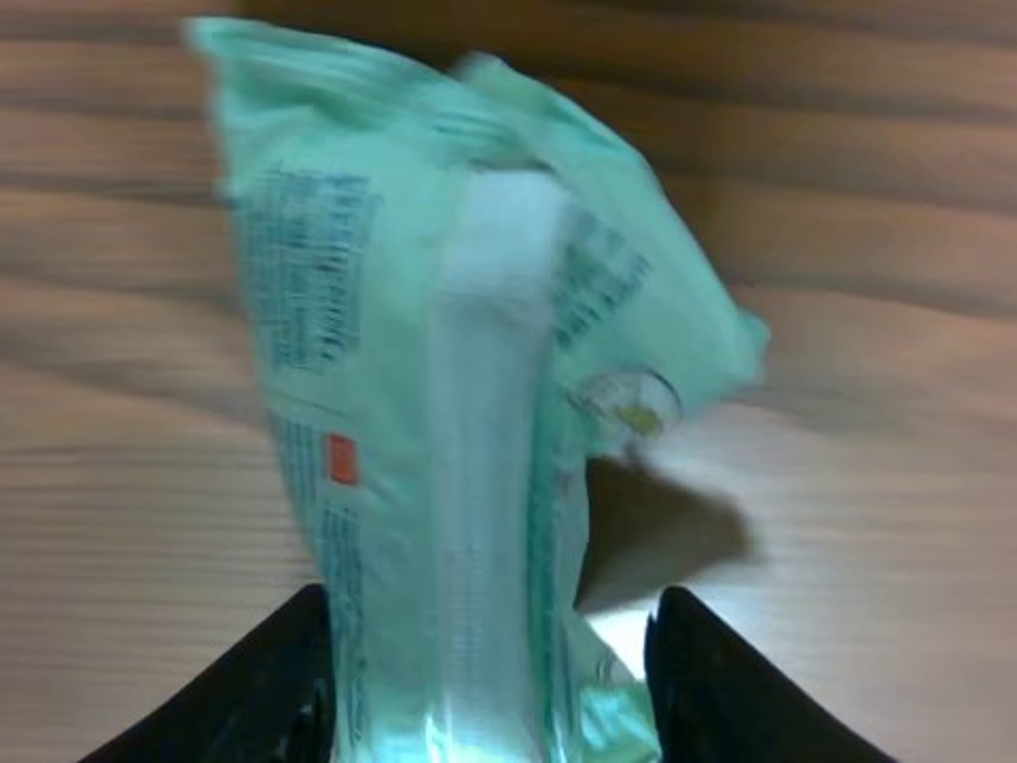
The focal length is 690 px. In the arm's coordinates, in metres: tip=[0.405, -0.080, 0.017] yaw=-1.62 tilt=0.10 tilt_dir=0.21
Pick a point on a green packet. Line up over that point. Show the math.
Green packet: pixel (498, 325)
Where the gripper would land: (482, 626)
Gap right in the image ≈ 0.002 m
Gap up in the image ≈ 0.042 m
Image right, in the arm's axes = (cos(yaw), sin(yaw)) = (cos(-1.62), sin(-1.62)) = (-0.049, -0.999)
Image up, in the arm's axes = (-sin(yaw), cos(yaw)) = (0.999, -0.049)
Move = gap right * image right + gap up * image up = 0.002 * (-0.049, -0.999) + 0.042 * (0.999, -0.049) = (0.042, -0.004) m
Goal = tip + move = (0.405, -0.080) + (0.042, -0.004) = (0.447, -0.084) m
Length of the move = sqrt(0.042^2 + (-0.004)^2) = 0.042 m
Lined up before the move (within 0.02 m)? 0.042 >= 0.02, so no
